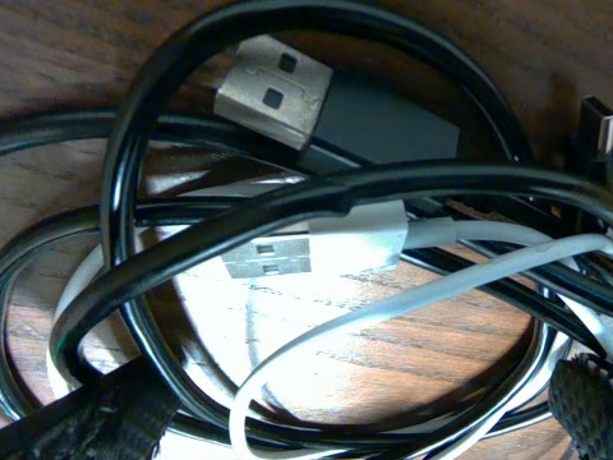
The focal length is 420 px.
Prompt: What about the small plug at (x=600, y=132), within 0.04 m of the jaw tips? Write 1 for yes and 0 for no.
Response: 0

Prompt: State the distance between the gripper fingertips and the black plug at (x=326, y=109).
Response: 6.1 cm, roughly.

